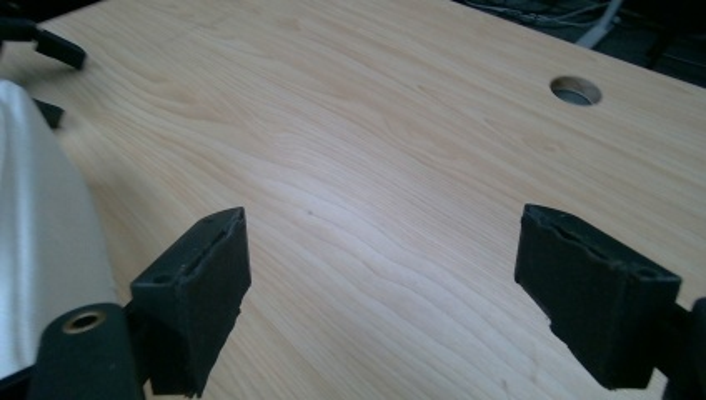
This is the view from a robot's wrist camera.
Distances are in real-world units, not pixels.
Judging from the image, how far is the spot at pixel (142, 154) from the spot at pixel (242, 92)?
~11.1 cm.
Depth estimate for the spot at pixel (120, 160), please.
~30.7 cm.
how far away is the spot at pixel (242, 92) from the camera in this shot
~36.2 cm.
